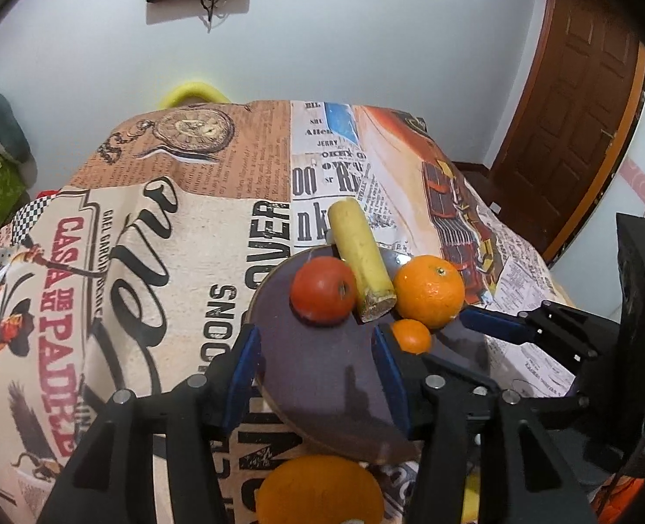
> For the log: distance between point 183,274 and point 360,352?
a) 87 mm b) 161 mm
b) 161 mm
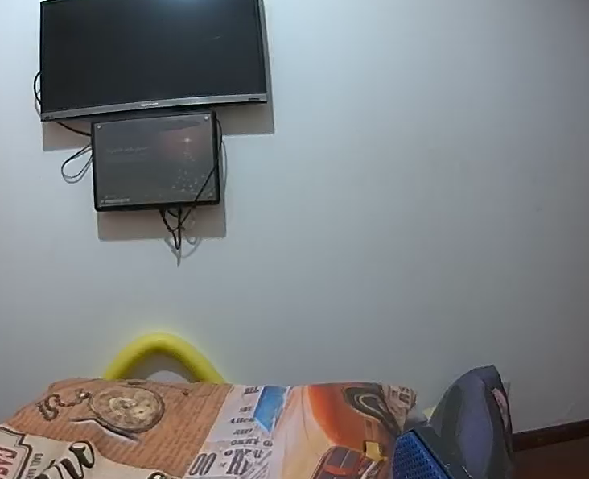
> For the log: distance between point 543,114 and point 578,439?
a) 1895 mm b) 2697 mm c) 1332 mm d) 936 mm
c) 1332 mm
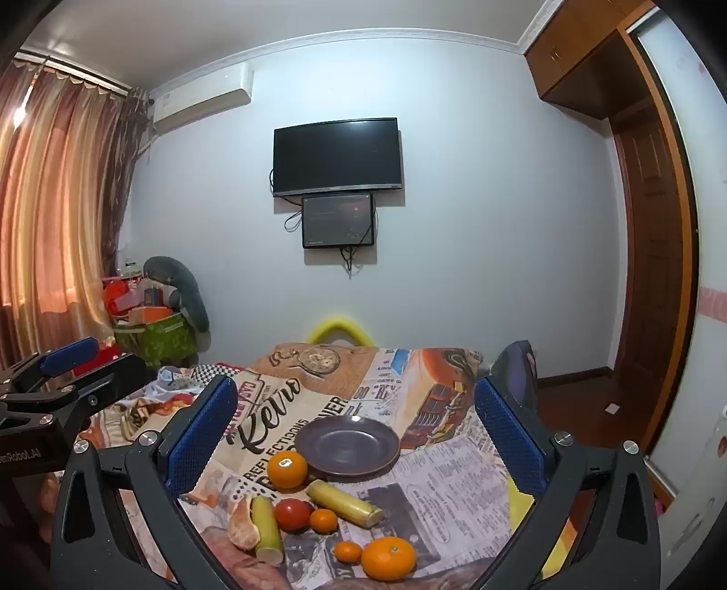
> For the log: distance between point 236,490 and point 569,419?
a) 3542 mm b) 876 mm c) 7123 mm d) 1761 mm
d) 1761 mm
